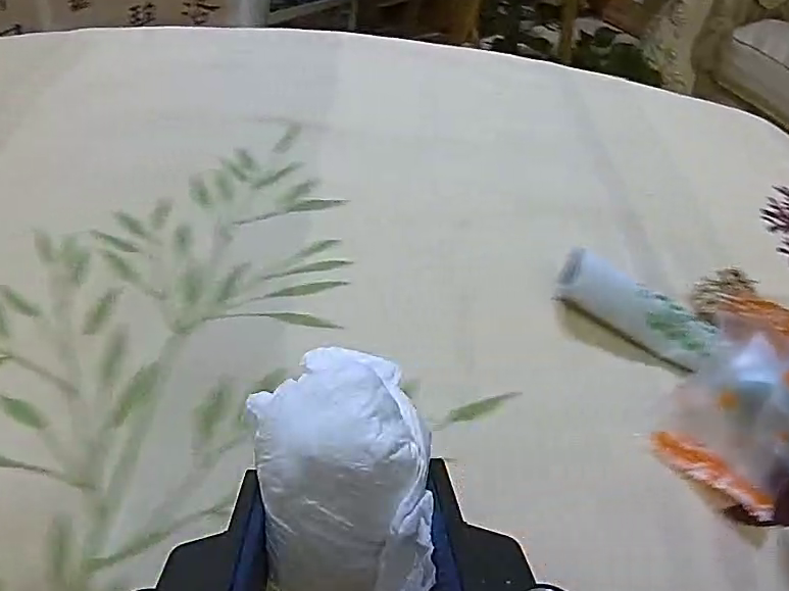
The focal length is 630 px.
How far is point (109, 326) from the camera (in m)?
0.176
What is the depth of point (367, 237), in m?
0.212
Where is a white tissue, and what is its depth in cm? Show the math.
Pixel: (343, 447)
Edges: (263, 496), (426, 471)
Size in pixels = sqrt((426 - 263)^2 + (496 - 471)^2) = 165 px
True size: about 2.8 cm
Depth = focal length * true size / size in pixels = 630 * 2.8 / 165 = 10.7 cm
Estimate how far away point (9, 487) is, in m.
0.138
